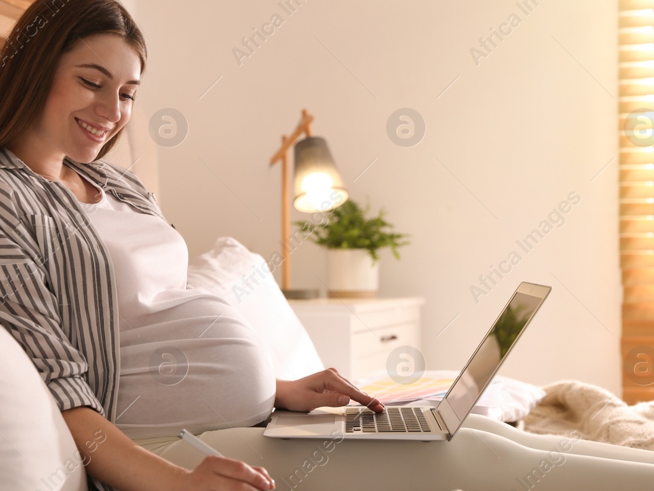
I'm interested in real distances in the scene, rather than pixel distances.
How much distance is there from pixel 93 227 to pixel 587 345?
80.3 inches

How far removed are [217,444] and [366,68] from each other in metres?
2.05

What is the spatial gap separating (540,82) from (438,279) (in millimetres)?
775

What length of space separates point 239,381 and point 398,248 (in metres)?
1.79

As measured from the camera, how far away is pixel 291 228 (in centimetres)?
275

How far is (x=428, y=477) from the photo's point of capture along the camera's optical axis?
2.89 ft

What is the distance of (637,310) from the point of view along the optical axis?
2545mm

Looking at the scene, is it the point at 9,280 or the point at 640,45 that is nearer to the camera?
the point at 9,280

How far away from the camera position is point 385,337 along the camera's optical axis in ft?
7.60

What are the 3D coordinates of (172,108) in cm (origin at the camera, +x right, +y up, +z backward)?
(-60, 53, -285)

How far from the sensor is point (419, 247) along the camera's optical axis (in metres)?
2.72

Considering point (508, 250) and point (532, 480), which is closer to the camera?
point (532, 480)

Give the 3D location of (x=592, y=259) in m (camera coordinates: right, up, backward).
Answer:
(0.91, -0.05, -2.60)

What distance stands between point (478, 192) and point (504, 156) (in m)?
0.15

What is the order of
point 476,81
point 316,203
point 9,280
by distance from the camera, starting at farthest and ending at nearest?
point 476,81, point 316,203, point 9,280

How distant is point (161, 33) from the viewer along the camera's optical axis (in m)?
2.84

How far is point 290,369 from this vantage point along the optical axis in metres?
1.40

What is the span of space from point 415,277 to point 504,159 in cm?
52

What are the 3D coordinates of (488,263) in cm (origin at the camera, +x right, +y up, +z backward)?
(57, -6, -266)

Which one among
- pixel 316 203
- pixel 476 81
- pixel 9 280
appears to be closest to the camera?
pixel 9 280

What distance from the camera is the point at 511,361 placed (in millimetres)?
2659

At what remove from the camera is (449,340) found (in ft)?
8.77
